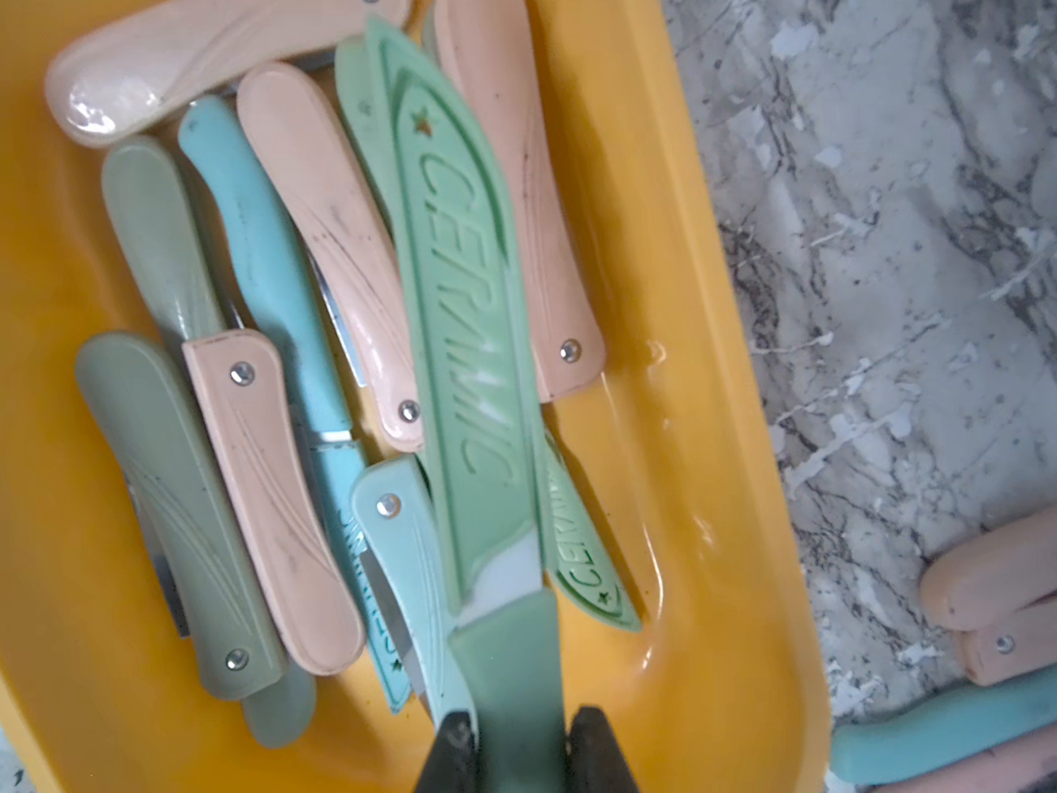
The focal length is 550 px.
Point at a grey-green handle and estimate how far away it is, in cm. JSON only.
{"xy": [127, 377], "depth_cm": 13.7}
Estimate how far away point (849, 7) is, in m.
0.15
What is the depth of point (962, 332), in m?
0.16
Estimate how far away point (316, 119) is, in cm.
13.4
